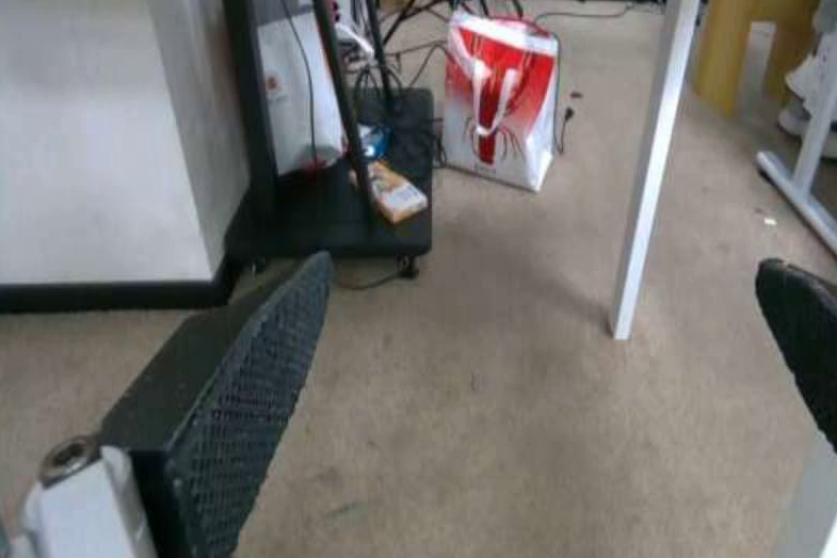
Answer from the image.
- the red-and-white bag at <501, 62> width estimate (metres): 0.290
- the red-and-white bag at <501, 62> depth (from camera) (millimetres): 1301
